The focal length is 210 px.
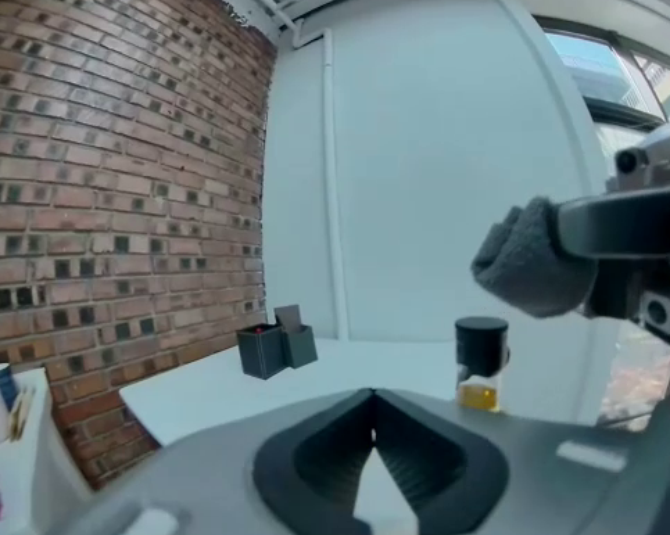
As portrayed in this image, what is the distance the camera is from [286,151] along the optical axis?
87.2 cm

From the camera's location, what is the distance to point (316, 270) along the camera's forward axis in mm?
784

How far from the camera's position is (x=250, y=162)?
872 millimetres

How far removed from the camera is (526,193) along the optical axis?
1.489 ft

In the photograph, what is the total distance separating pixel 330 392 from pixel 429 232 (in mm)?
523

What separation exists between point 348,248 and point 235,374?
0.518 metres

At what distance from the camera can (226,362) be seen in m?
0.549

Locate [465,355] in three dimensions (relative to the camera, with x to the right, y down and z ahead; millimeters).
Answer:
(74, 50, 99)

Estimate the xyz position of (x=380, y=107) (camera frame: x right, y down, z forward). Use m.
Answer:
(0.153, -0.604, 0.676)

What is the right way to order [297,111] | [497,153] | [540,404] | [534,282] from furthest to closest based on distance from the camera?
1. [297,111]
2. [497,153]
3. [540,404]
4. [534,282]

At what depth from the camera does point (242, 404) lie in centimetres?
34.2

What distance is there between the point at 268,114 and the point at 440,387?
130.4cm

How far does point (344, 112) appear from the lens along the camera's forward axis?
0.746 m

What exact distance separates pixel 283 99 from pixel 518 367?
4.845 ft

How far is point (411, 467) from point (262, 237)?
3.127 feet

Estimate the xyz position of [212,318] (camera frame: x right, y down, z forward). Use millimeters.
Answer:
(-439, 172, 692)

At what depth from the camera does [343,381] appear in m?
0.414

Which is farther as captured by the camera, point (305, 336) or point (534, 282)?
point (305, 336)

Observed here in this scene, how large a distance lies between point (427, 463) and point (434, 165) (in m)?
0.727

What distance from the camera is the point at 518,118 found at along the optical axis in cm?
44.8

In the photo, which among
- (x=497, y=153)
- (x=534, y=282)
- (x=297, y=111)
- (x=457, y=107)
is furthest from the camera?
(x=297, y=111)

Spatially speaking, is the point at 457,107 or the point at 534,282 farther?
the point at 457,107

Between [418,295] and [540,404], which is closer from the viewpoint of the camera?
[540,404]
